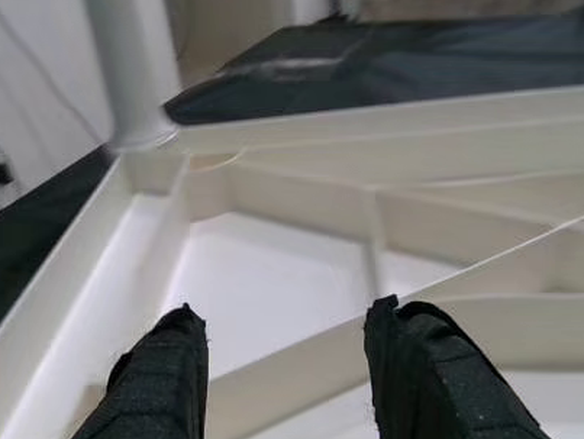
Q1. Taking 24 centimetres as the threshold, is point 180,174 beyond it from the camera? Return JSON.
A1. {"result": true}

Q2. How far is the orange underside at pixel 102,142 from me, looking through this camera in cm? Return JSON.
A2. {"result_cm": null}

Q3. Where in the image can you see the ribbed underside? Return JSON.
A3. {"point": [352, 284]}

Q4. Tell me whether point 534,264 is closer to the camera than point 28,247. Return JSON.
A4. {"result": true}

